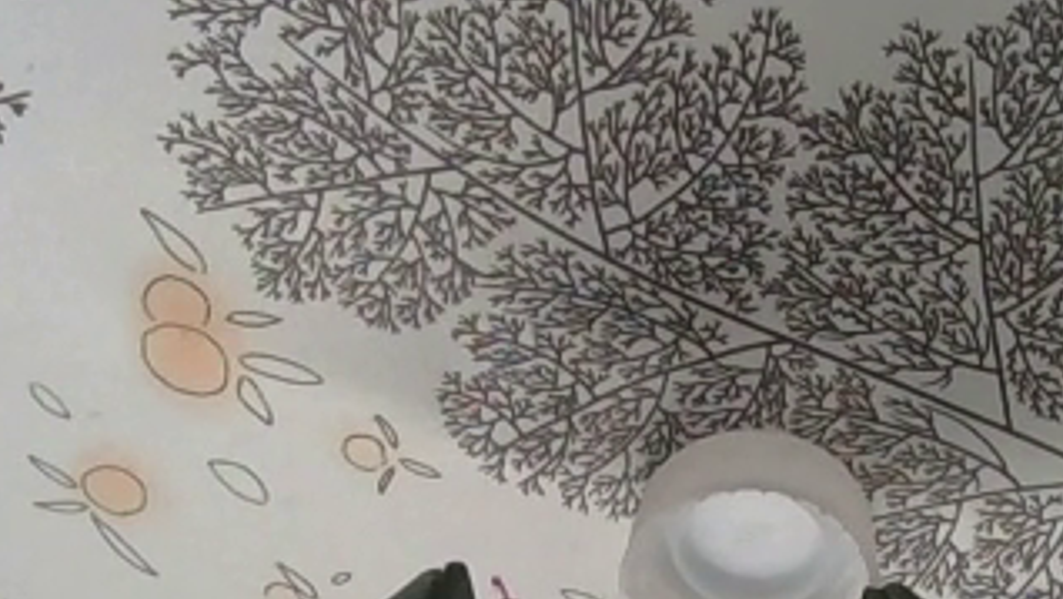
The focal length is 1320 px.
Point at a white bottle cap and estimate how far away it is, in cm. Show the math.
Pixel: (747, 560)
Edges: (623, 560), (874, 560)
Apparent size = 874 - 623 = 251 px
Physical size ~ 3.2 cm
Distance from the camera = focal length * physical size / apparent size = 1320 * 3.2 / 251 = 16.8 cm
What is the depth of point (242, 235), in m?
0.153
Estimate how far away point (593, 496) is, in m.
0.167
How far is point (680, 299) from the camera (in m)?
0.152
